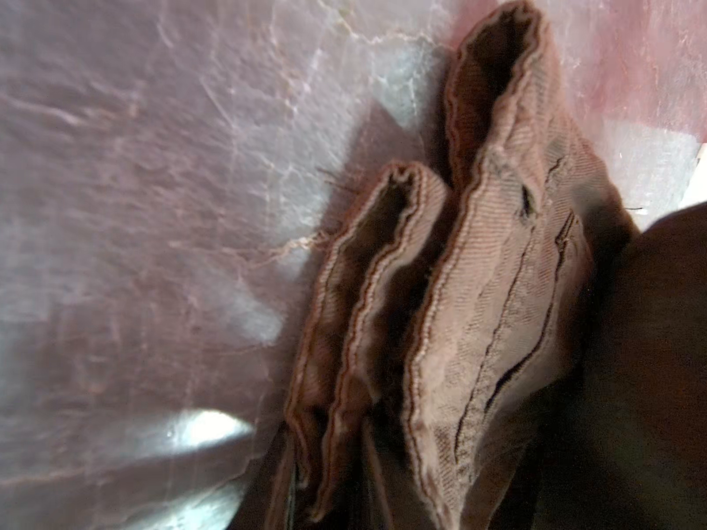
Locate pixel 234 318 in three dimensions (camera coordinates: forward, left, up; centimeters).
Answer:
(7.4, 3.1, -1.3)

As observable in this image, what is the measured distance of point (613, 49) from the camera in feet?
0.57

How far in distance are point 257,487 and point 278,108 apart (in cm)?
8.0

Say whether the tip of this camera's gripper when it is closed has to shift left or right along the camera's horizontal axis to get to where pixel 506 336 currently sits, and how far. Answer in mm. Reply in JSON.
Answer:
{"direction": "right", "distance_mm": 64}

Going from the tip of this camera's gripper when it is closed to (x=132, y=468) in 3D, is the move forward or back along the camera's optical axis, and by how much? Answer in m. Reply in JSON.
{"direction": "back", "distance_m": 0.027}

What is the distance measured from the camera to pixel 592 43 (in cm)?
15.6

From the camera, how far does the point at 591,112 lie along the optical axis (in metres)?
0.18

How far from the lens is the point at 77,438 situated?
0.06 meters

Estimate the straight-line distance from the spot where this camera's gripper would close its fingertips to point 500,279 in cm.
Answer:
7.4

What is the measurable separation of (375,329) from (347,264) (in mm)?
19

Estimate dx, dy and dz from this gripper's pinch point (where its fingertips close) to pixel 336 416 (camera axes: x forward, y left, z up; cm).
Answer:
(-0.9, -0.4, 1.0)

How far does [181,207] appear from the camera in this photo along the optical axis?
0.198 feet

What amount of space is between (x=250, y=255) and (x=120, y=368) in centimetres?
3.6

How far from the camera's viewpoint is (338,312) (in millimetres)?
88

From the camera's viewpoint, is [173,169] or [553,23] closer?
[173,169]

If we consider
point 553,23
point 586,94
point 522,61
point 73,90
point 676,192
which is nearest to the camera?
point 73,90

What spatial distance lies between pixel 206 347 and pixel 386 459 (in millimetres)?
52

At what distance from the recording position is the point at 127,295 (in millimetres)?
58

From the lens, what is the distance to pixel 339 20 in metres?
0.07

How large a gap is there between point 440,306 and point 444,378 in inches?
0.91

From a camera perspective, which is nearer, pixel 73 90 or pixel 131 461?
pixel 73 90

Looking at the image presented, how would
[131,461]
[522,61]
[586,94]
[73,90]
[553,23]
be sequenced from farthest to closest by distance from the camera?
[586,94] > [553,23] > [522,61] > [131,461] > [73,90]

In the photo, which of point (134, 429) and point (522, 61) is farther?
point (522, 61)

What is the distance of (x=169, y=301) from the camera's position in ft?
0.21

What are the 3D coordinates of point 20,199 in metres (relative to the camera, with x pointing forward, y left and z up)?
(0.045, 0.056, 0.010)

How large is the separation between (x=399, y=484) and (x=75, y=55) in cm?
9.9

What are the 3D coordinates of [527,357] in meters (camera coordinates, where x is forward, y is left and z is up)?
(0.126, -0.069, -0.035)
